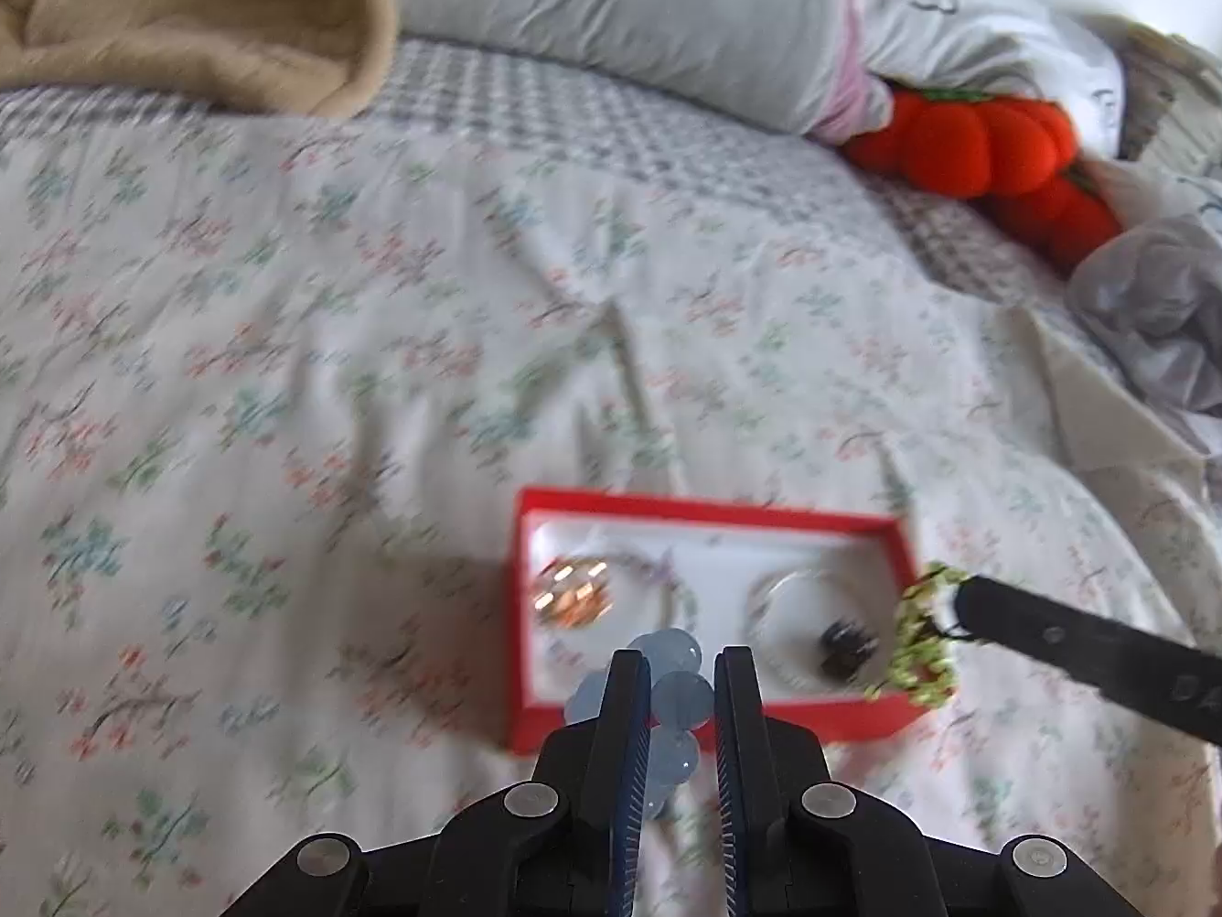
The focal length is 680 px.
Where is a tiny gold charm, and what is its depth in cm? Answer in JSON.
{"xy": [569, 593], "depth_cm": 25.4}
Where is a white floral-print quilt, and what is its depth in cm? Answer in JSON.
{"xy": [269, 373], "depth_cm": 29.9}
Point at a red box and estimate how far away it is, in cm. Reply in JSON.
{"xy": [853, 717], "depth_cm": 26.1}
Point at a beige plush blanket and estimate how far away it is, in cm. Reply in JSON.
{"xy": [264, 2], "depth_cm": 41.5}
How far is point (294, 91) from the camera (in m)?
0.363
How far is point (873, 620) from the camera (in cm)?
29.6
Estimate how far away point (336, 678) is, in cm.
22.7
